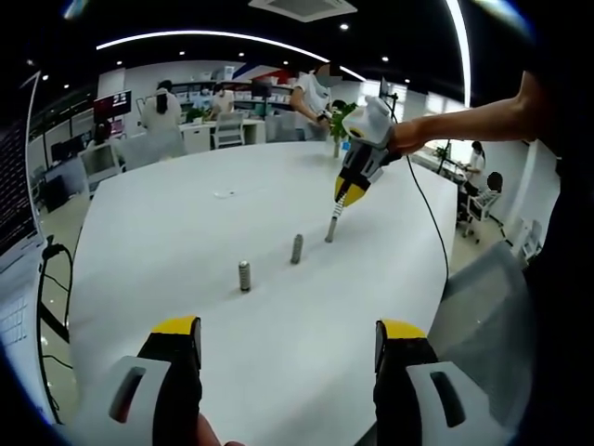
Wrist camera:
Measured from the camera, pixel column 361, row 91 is 472.2 centimetres away.
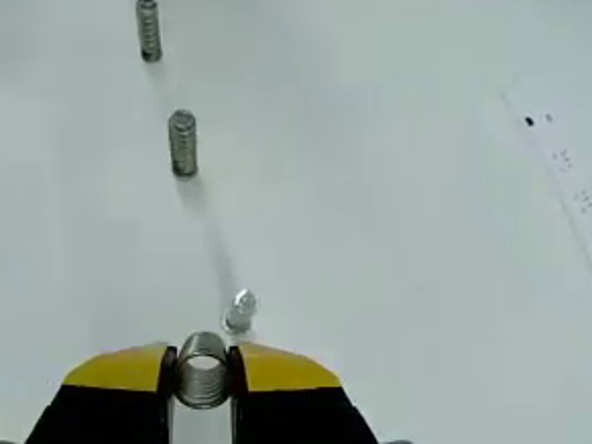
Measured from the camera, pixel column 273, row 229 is 26.6 centimetres away.
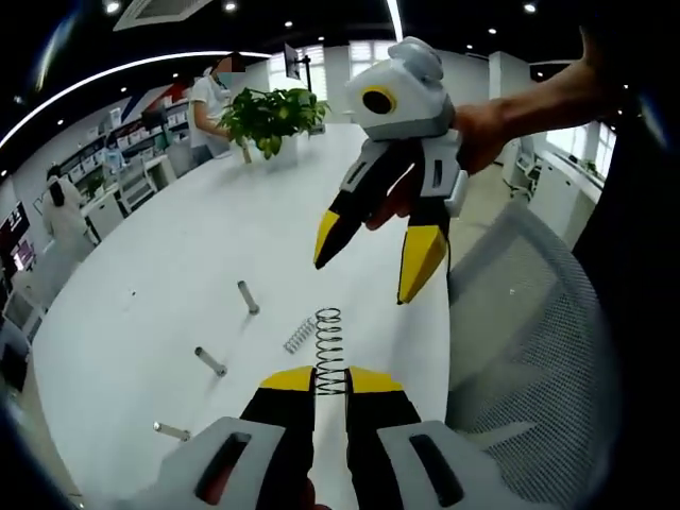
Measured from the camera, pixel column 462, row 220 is 185.3 centimetres away.
